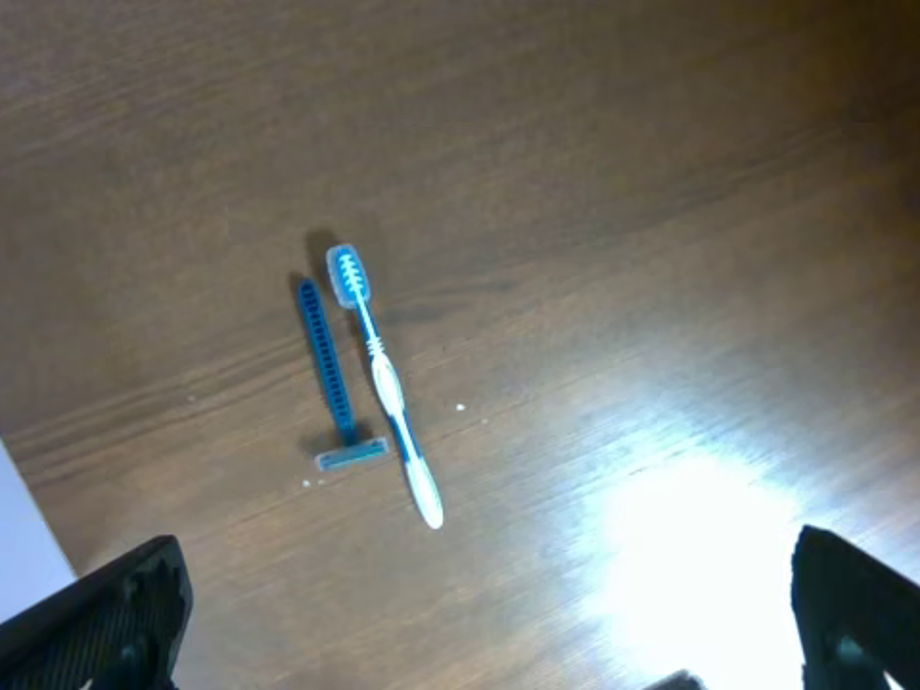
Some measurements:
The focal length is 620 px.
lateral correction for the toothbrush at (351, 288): left
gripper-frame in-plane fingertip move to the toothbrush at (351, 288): left 0.070 m; down 0.052 m
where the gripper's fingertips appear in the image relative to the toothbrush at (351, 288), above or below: below
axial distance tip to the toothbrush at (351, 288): 0.275 m
